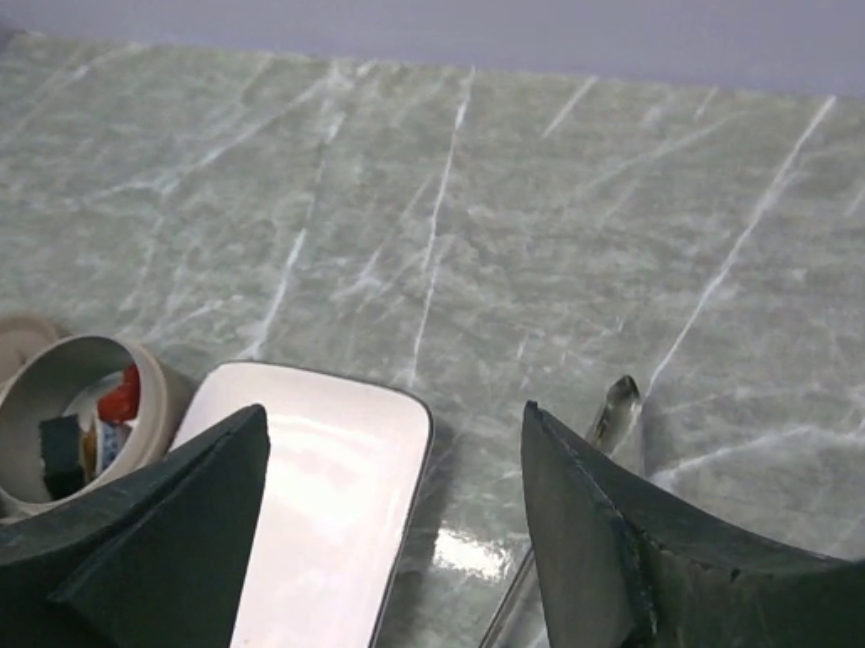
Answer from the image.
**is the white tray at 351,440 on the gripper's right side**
no

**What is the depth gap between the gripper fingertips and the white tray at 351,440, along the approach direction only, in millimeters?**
113 mm

